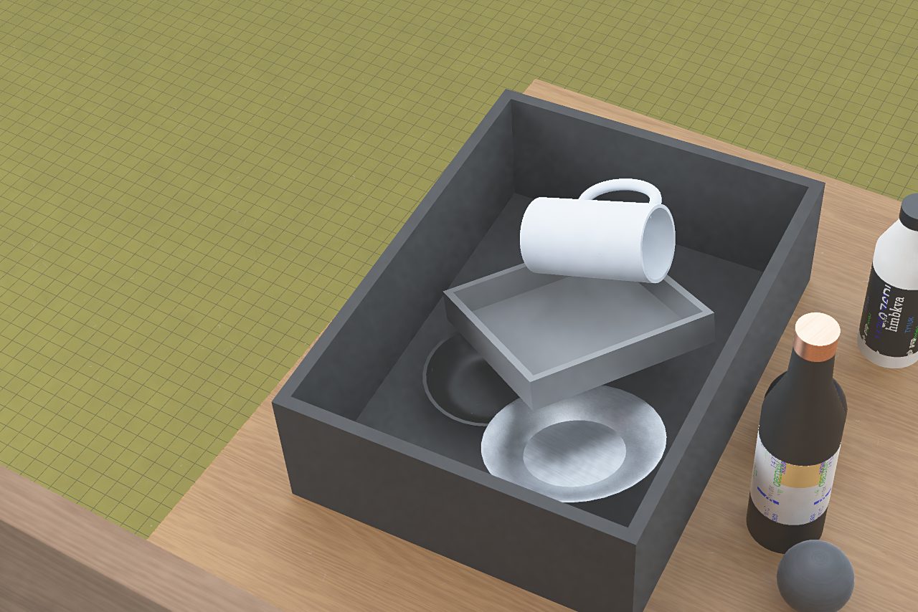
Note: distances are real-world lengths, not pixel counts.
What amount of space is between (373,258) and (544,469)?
109.0 cm

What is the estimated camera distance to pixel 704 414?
1176 mm

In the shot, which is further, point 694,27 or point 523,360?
point 694,27

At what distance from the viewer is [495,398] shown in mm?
1340

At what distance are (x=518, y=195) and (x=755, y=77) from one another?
113.3 centimetres

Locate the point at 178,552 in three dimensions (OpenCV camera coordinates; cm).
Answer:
(-22.3, 19.6, 126.2)

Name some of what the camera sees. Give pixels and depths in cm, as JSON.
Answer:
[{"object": "ball", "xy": [815, 577], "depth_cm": 115.4}, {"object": "plate", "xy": [576, 444], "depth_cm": 127.3}]

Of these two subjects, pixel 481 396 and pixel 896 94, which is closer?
pixel 481 396

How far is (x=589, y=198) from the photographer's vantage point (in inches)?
54.30

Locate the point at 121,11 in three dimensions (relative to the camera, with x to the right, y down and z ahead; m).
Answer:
(-0.583, -0.509, 2.739)

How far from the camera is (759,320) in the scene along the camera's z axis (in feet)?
4.13

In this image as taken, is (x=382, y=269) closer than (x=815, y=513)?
No

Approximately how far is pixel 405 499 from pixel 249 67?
1.54 metres

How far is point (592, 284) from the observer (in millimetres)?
1399

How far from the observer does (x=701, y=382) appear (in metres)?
1.34

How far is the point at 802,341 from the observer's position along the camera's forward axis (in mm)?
1074

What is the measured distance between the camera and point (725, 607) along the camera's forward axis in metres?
1.20

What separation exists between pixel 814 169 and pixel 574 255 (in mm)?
1158
